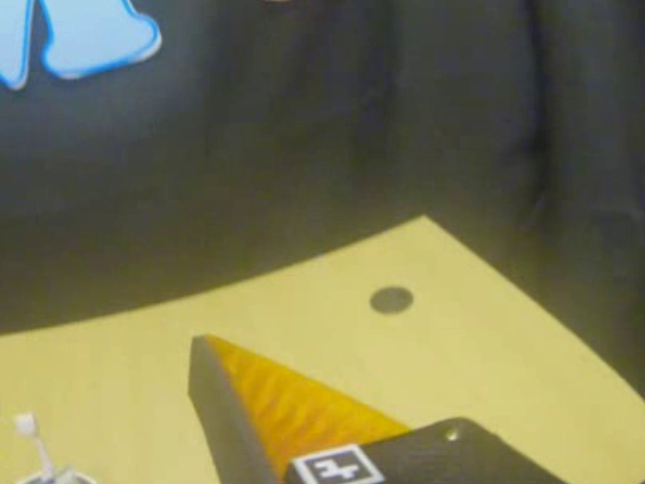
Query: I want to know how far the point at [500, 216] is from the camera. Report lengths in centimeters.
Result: 95.3 centimeters, roughly.
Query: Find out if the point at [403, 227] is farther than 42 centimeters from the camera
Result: Yes
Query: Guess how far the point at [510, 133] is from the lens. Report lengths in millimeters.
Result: About 875 millimeters.
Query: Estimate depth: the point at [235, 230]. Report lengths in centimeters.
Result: That's 77.2 centimeters.
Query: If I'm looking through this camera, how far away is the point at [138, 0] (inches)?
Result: Somewhere near 21.7 inches.
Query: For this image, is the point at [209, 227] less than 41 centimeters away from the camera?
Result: No
